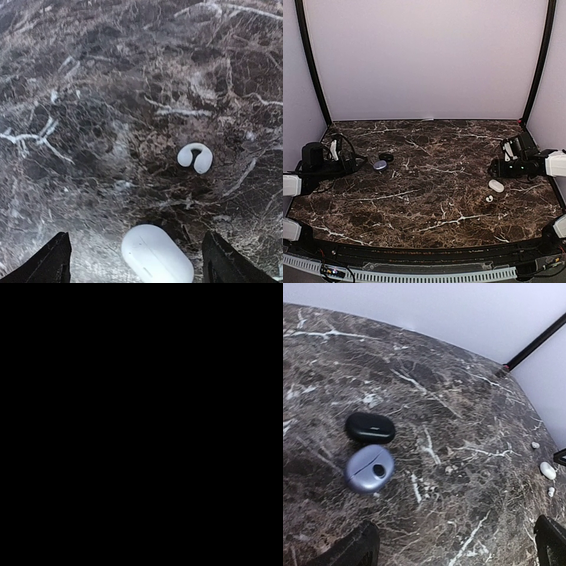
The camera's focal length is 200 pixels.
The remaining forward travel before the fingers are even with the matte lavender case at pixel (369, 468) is 3.8 inches.
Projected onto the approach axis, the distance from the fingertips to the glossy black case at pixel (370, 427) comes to 5.7 inches.
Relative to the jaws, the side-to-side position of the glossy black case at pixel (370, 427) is 4.0 inches left.
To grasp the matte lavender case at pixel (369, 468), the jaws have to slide left.
